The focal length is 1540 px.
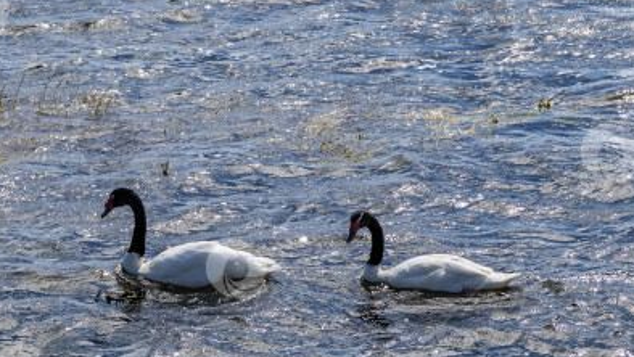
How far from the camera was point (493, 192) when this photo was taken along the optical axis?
1732cm

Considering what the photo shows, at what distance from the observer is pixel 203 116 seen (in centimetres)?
2018

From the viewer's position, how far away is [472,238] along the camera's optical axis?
1607cm

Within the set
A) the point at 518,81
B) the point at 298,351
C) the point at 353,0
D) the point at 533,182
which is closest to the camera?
the point at 298,351

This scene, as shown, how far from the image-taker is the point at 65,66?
2235 centimetres

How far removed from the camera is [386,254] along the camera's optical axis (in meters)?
15.8

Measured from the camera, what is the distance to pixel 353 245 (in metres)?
16.2

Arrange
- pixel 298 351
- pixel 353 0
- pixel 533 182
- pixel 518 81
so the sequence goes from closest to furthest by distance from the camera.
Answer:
pixel 298 351 < pixel 533 182 < pixel 518 81 < pixel 353 0

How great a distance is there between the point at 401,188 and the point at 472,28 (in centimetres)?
663

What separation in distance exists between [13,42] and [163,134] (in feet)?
16.6

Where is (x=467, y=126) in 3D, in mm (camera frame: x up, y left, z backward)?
(659, -1895, -19374)

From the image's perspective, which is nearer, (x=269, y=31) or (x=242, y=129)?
(x=242, y=129)

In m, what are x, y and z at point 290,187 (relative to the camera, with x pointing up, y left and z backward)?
(-0.10, 0.31, -17.74)

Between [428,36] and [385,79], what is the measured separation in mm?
2239

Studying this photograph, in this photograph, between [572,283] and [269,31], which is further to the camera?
[269,31]

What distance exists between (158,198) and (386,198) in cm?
261

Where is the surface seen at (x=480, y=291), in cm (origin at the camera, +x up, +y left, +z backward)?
(-107, -154, -1449)

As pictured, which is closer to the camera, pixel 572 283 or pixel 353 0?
pixel 572 283

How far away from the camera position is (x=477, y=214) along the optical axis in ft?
55.0

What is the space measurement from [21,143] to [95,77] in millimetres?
2644

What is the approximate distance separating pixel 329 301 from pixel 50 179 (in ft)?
15.9

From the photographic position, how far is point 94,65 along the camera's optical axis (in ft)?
73.6

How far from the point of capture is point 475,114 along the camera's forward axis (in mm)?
19763
